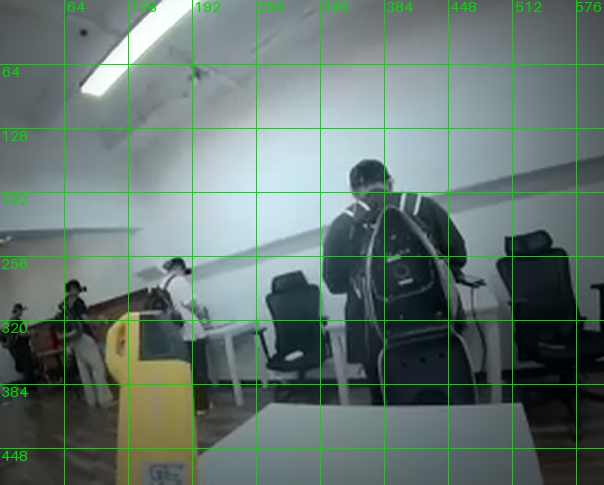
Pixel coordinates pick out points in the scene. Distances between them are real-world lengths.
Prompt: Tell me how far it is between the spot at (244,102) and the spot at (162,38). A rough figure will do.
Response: About 0.9m

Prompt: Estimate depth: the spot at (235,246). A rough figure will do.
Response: About 3.2m

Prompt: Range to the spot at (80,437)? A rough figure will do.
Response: About 2.1m

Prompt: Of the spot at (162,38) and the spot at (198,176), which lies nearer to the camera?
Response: The spot at (162,38)

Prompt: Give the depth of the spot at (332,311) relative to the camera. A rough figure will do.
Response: About 2.9m

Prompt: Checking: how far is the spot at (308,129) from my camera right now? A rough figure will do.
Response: About 2.9m

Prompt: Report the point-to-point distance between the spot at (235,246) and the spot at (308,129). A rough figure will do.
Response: About 1.2m

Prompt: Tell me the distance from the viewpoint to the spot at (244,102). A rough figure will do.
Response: About 3.1m

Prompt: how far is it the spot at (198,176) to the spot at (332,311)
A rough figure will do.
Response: About 1.8m

